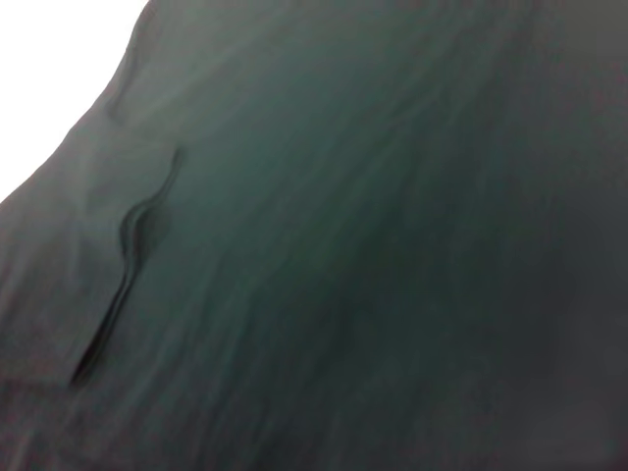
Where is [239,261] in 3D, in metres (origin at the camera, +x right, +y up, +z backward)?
(-0.046, -0.014, -0.340)

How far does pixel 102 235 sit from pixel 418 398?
0.782 ft

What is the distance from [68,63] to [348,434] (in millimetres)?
418

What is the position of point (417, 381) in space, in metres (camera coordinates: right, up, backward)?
(0.044, -0.065, -0.272)

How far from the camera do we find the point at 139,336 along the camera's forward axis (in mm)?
339

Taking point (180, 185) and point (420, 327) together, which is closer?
point (420, 327)

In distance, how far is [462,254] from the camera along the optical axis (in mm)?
296

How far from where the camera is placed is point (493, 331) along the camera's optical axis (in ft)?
0.891

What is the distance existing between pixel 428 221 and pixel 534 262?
5.7cm

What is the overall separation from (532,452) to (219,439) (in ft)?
0.466

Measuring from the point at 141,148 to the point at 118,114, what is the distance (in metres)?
0.051

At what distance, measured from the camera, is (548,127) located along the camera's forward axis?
32.0 cm

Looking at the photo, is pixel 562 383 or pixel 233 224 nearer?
pixel 562 383

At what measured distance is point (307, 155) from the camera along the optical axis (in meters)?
0.368

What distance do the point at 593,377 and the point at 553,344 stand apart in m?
0.020

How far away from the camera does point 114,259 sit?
1.233 ft

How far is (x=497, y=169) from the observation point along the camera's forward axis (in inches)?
12.41

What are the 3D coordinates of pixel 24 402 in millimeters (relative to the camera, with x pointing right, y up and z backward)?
(-171, -95, -346)

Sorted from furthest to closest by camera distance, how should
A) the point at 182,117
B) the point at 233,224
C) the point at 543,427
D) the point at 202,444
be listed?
the point at 182,117
the point at 233,224
the point at 202,444
the point at 543,427

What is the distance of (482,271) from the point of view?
0.945ft

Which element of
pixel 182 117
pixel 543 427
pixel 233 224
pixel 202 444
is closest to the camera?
pixel 543 427

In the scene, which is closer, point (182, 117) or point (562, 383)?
point (562, 383)

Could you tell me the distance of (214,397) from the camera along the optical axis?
30.1 centimetres
